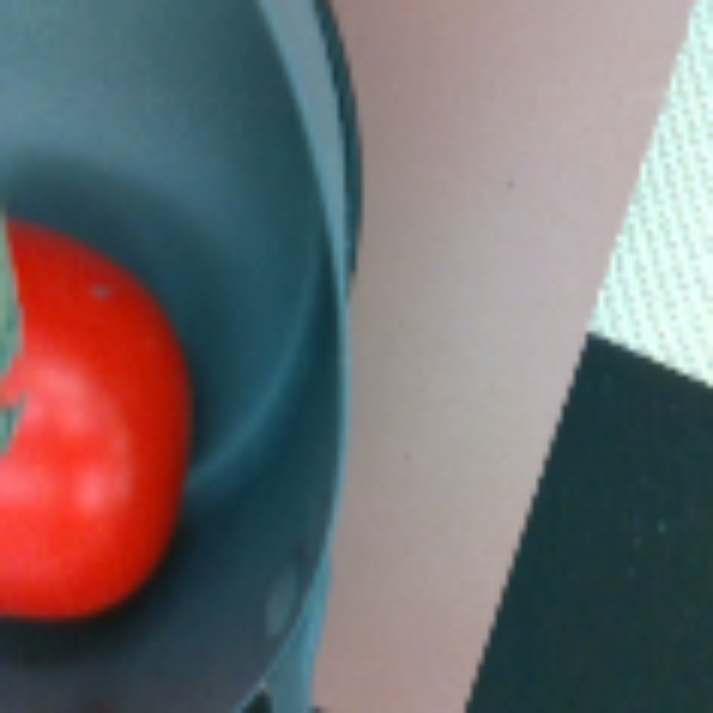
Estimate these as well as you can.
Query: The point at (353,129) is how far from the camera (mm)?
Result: ~169 mm
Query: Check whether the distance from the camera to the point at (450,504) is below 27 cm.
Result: yes
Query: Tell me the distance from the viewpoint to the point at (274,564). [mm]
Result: ~158 mm
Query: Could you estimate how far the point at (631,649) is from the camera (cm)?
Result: ~22.9 cm
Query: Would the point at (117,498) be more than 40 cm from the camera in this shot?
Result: no
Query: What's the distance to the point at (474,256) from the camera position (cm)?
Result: ~18.7 cm
